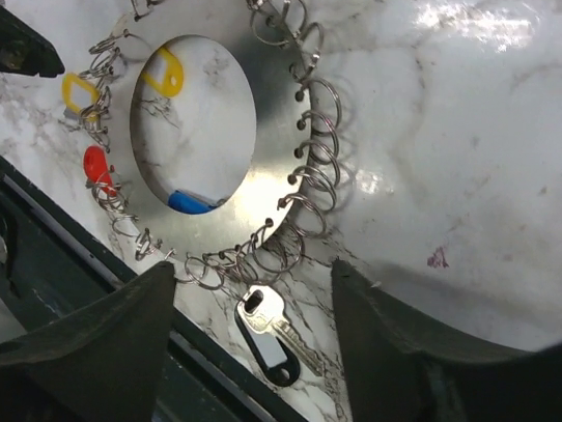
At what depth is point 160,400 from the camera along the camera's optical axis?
0.913 ft

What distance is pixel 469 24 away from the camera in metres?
0.130

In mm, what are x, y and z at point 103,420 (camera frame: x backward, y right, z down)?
(-83, -37, 44)

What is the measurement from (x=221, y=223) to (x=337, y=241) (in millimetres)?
60

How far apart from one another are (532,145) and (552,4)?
0.130 feet

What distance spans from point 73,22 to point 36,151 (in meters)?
0.115

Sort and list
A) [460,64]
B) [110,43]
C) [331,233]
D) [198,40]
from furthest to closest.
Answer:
1. [110,43]
2. [198,40]
3. [331,233]
4. [460,64]

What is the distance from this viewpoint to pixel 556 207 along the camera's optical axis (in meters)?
0.125

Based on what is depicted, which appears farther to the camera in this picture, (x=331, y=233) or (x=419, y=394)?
(x=331, y=233)

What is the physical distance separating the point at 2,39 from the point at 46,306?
29.0 cm

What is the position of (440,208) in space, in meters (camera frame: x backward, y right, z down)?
(-0.146, 0.056, -0.001)

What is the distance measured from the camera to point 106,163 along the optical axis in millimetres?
253

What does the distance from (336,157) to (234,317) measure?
0.338 feet

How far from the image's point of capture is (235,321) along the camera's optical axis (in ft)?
0.695

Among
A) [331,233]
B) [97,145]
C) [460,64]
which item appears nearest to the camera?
[460,64]

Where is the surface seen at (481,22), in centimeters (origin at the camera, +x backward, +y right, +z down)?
(-12.8, 6.2, -5.9)

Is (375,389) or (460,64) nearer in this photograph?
(375,389)

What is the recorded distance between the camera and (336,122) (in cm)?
15.9

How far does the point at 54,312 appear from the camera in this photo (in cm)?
34.7

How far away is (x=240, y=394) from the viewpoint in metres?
0.237

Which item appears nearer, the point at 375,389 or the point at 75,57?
the point at 375,389

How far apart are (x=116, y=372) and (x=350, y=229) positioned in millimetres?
106

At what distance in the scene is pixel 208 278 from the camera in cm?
22.4
